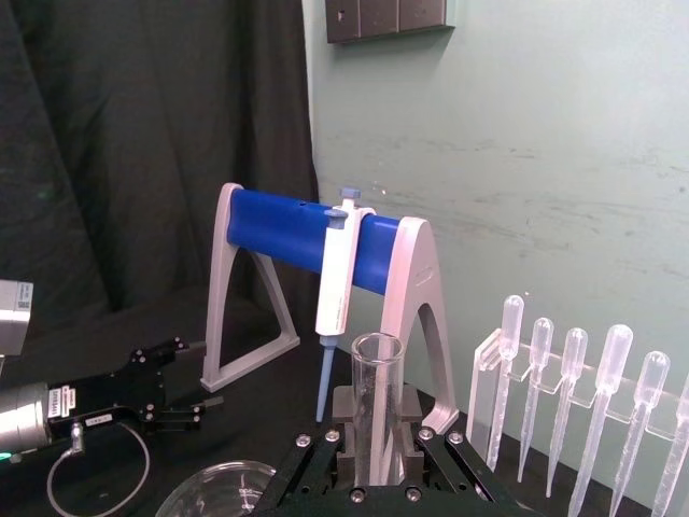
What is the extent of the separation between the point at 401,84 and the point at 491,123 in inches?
7.49

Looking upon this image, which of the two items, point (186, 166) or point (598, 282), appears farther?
point (186, 166)

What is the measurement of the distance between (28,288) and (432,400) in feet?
1.506

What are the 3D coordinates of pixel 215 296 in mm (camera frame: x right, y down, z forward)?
(-169, 50, 559)

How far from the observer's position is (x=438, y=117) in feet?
2.448

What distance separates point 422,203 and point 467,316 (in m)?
0.241

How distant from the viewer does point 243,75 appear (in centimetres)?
83.1

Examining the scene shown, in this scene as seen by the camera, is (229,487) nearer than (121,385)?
Yes

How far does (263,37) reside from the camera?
2.719 feet

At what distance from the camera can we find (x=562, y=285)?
69.0 centimetres

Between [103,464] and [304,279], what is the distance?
66.3cm

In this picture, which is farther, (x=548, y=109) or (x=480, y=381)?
(x=548, y=109)

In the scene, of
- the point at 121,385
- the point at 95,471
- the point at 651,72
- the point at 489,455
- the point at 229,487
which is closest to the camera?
the point at 229,487

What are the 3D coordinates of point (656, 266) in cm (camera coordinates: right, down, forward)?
(43.8, 1.0, 58.9)

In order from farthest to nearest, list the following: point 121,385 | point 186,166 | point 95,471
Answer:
point 186,166, point 95,471, point 121,385

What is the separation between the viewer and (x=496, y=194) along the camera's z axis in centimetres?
71.8

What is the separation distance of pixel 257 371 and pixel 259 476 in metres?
0.314

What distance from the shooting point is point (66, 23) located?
2.099ft

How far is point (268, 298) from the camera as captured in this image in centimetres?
104.0

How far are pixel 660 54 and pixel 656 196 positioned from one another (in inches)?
6.96

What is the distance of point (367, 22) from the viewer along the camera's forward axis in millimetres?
743

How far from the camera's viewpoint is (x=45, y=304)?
2.376ft

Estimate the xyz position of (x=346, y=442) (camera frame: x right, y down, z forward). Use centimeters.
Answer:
(0.1, 5.9, 13.6)
